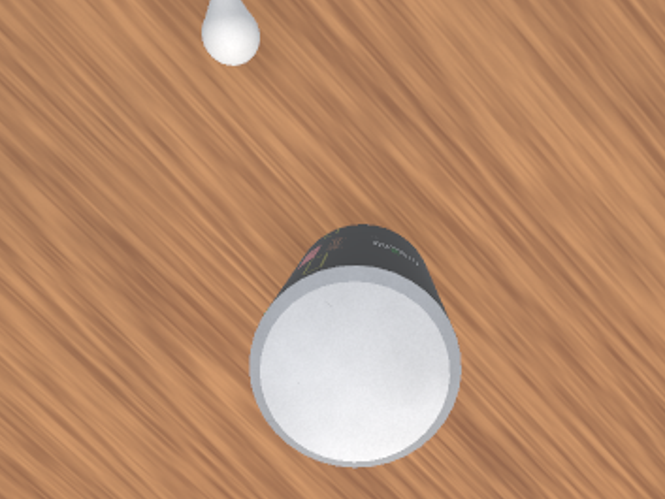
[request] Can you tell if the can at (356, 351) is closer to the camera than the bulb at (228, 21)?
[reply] Yes
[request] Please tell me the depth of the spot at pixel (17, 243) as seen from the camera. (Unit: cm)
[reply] 32.6cm from the camera.
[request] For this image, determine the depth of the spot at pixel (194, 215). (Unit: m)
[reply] Depth: 0.318m.
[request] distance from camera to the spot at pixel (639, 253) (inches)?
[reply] 12.0in, roughly.
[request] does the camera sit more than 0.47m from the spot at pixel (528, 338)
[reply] No
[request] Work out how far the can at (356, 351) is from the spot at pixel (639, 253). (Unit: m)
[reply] 0.180m
